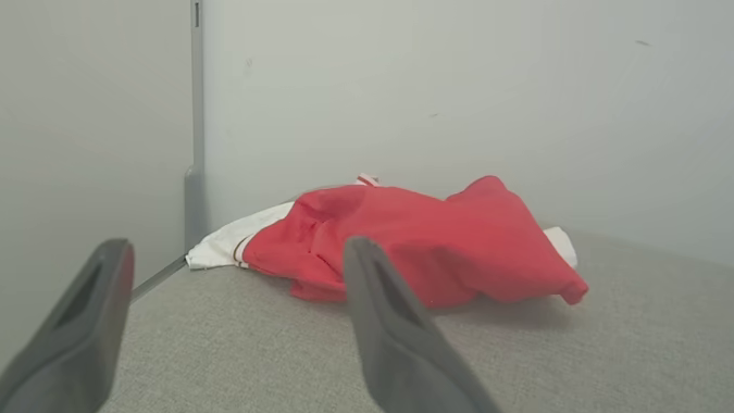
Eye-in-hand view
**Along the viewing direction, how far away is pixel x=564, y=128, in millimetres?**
Pixel x=564, y=128 sits about 714 mm away.

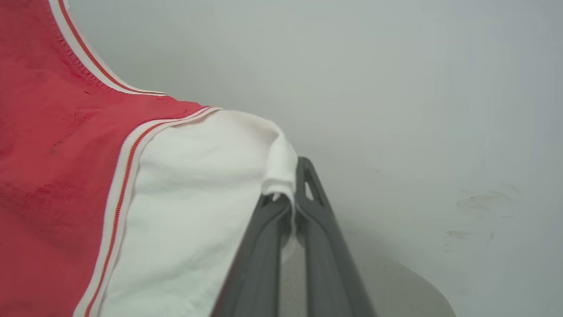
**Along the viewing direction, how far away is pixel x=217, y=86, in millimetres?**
Pixel x=217, y=86 sits about 578 mm away.

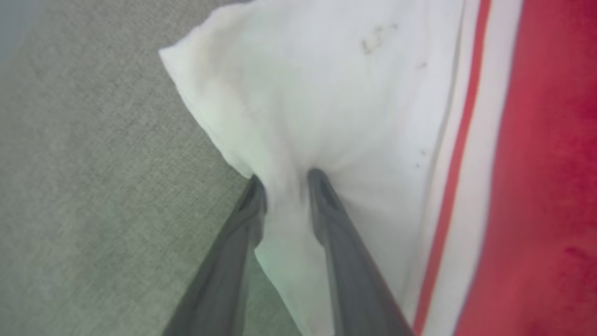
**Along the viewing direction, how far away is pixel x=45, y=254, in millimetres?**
Pixel x=45, y=254 sits about 89 mm away.

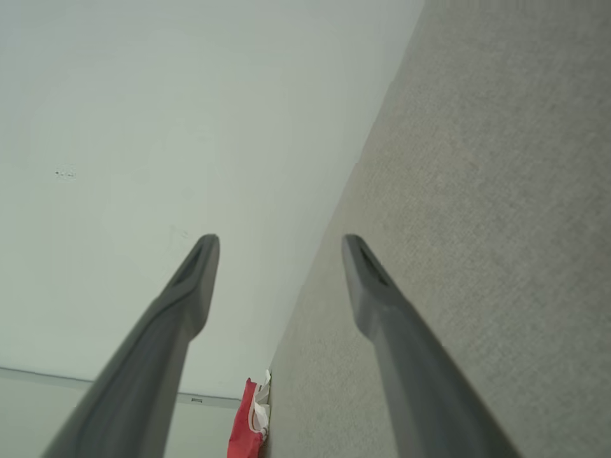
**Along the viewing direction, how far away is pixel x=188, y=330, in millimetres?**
Pixel x=188, y=330 sits about 82 mm away.

